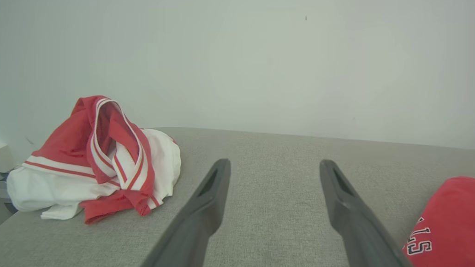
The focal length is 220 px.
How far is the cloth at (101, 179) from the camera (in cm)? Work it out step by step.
Real size ≈ 12.9 cm
Endpoints: (51, 133), (131, 207)
Size in the image = √((131 - 51)² + (207 - 133)²) = 109 px
Depth = focal length · real size / size in the image = 220 · 12.9 / 109 = 26.0 cm
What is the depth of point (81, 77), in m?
0.62
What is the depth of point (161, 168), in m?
0.29
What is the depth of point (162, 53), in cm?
59.0
